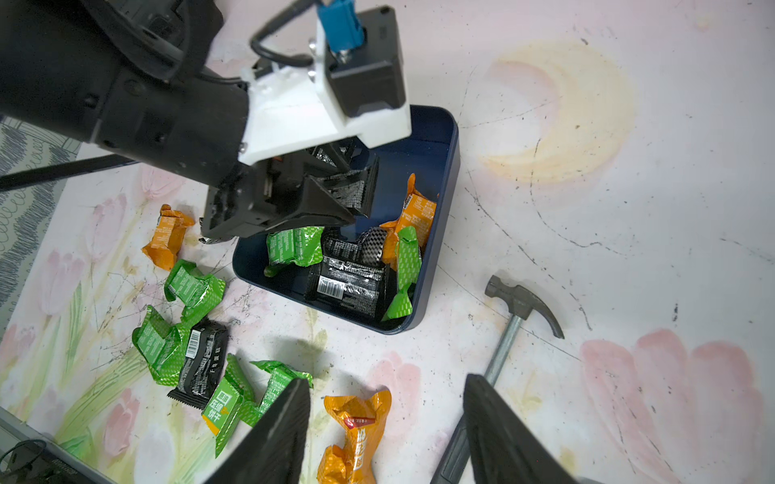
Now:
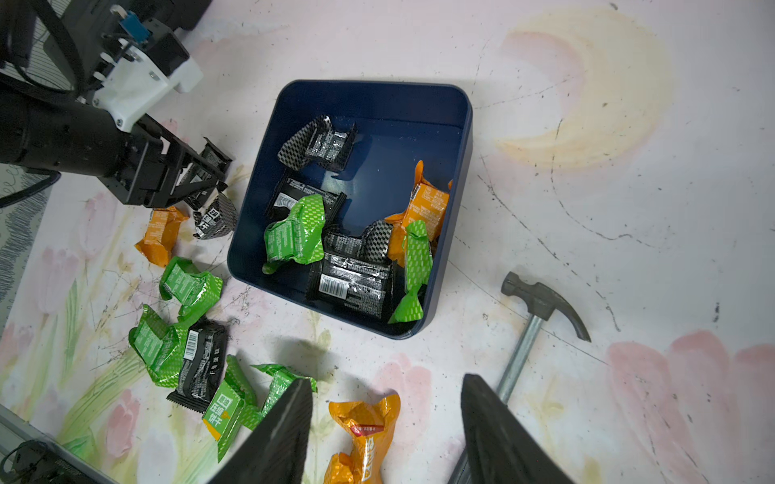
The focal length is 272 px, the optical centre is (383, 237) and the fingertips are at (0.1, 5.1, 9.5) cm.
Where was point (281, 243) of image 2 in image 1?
[282, 247]
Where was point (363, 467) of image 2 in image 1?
[355, 457]
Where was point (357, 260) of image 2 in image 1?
[353, 263]
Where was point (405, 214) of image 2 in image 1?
[398, 221]
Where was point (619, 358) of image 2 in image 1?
[591, 354]
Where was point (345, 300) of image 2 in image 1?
[341, 300]
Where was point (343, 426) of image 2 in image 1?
[337, 419]
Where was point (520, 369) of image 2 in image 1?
[501, 365]
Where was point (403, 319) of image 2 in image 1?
[394, 316]
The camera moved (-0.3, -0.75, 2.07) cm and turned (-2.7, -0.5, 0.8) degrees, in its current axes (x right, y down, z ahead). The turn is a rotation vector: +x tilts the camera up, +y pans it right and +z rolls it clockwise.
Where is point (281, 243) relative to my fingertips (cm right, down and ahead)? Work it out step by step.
In image 1: (282, 247)
Lens distortion: small
Corrected for the turn = (282, 247) rotated by (2.7, 0.5, -0.8) degrees = (285, 236)
Shift in y = 236 - 243 = -7 px, too small to triangulate
Depth ~ 26.7 cm
Right of the camera = (x - centre x) * depth / focal length = (281 - 383) * 26.7 / 272 = -10.0 cm
Down from the camera = (y - centre y) * depth / focal length = (243 - 237) * 26.7 / 272 = 0.6 cm
Offset = (right, down, depth) - fingertips = (-10.0, 0.6, 26.7) - (0.1, 5.1, 9.5) = (-10.1, -4.5, 17.2) cm
Between the fingers? no
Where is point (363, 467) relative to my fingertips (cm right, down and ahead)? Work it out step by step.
In image 1: (355, 457)
Lens distortion: small
Corrected for the turn = (355, 457) rotated by (2.7, 0.5, -0.8) degrees = (361, 437)
Shift in y = 437 - 467 = -30 px
Pixels from centre = 437 - 237 = 200 px
Depth = (focal length * move down - pixels from centre * move ahead) / shift = (272 * (-0.75) - 200 * 2.07) / (-30) = (-204 - 414) / (-30) = -618 / (-30) = 20.6 cm
Right of the camera ~ -1.6 cm
Down from the camera ~ 16.3 cm
Offset = (right, down, depth) - fingertips = (-1.6, 16.3, 20.6) - (0.1, 5.1, 9.5) = (-1.7, 11.2, 11.1) cm
Between the fingers? no
